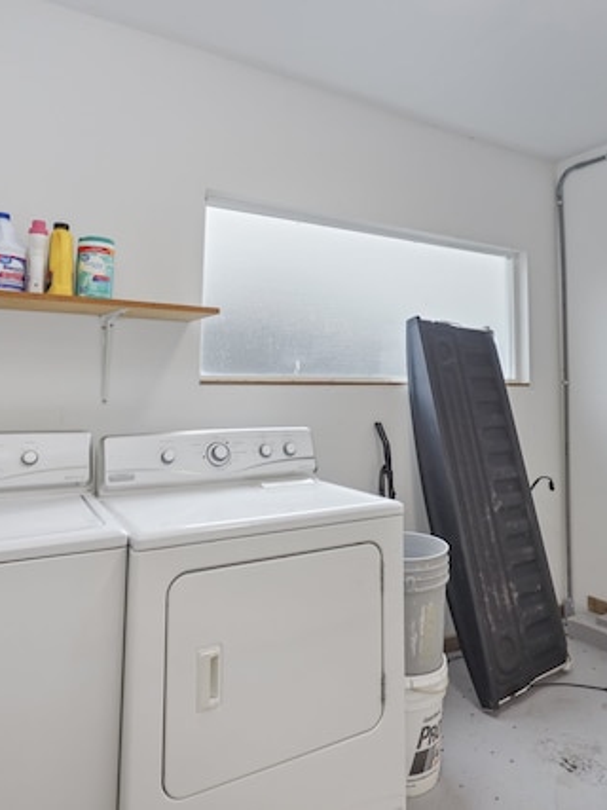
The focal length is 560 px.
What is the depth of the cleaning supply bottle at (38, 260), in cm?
168.4
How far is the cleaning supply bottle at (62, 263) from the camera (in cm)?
171.4
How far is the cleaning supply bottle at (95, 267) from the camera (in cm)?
173.2
